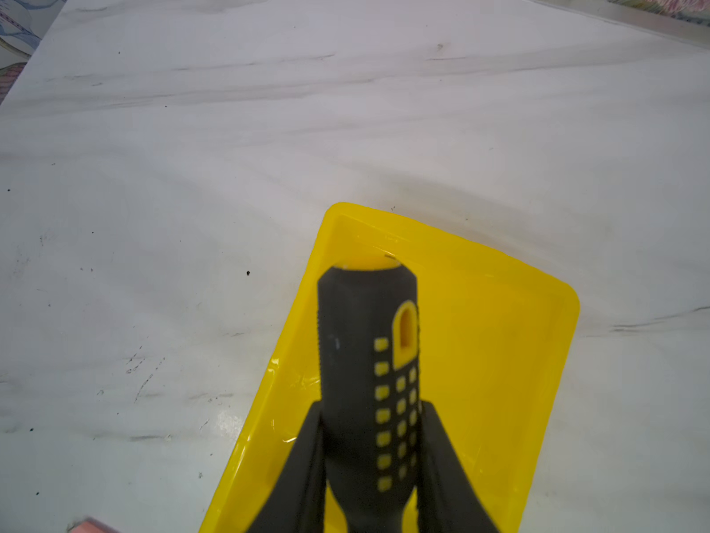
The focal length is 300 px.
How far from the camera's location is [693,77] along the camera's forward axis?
10.15 inches

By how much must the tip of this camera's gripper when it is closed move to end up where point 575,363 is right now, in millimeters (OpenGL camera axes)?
(175, -25, -139)

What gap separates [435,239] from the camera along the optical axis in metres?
0.208

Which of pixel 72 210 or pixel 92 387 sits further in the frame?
pixel 72 210

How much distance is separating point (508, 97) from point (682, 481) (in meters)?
0.330

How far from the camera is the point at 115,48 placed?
39.7 cm

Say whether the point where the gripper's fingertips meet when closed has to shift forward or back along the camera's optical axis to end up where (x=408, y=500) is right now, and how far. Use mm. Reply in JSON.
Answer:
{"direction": "back", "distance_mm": 35}

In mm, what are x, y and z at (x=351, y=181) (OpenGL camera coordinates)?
(-2, 80, -301)

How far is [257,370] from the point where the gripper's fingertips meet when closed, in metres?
0.217

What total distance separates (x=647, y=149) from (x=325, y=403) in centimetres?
35.2

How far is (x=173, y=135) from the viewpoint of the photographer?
1.156ft

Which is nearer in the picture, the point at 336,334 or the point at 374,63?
the point at 336,334

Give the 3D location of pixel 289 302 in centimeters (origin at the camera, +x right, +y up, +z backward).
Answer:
(-6.1, -3.2, -29.1)

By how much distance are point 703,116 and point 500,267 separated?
0.259m

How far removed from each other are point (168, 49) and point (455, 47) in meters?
0.345

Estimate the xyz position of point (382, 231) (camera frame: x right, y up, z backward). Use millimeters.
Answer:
(21, 24, -218)

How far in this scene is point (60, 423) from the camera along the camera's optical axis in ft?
1.026

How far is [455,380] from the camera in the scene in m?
0.246

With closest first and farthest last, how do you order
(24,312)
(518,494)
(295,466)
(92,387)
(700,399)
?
(295,466)
(518,494)
(700,399)
(92,387)
(24,312)

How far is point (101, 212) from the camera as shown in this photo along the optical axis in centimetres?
35.1

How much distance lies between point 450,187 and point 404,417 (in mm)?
247

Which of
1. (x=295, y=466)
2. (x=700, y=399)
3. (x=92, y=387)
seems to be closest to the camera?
(x=295, y=466)

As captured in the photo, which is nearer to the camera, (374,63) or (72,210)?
(374,63)

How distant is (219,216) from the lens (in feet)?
1.054

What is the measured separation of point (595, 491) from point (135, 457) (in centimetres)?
39.4

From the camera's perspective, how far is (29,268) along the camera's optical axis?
1.162 ft

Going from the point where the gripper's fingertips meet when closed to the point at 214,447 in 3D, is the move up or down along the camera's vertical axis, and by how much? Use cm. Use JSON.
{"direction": "down", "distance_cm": 10.3}
